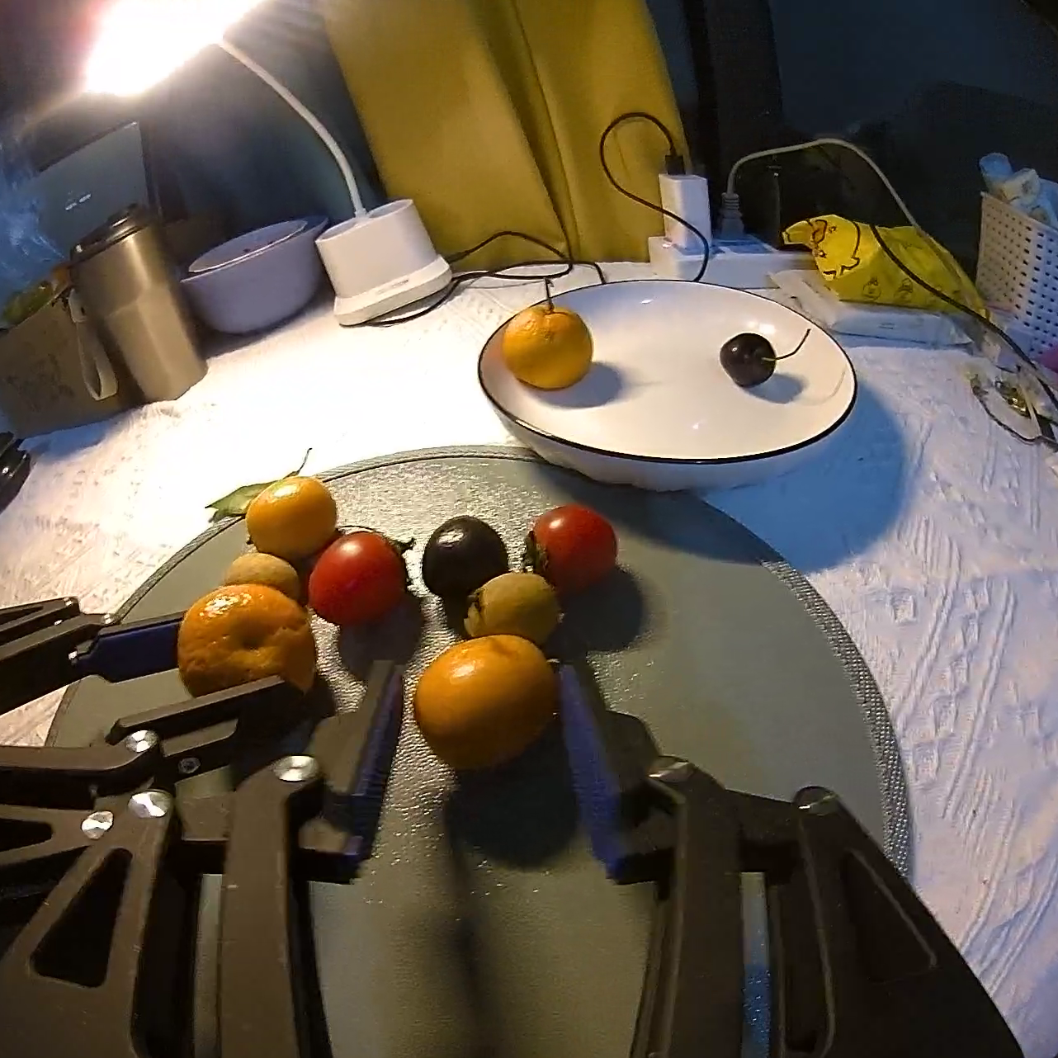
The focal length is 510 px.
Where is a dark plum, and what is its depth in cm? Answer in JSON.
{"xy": [463, 555], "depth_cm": 15.7}
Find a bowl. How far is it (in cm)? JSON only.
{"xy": [257, 277], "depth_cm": 36.1}
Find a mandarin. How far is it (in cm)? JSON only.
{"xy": [545, 347], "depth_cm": 22.2}
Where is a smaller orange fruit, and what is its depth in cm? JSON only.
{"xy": [484, 698], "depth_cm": 11.2}
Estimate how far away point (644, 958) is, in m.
0.09
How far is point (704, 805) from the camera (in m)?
0.07
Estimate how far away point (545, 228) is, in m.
0.39
